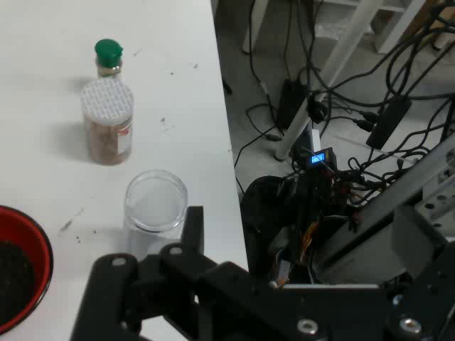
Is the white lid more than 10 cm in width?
no
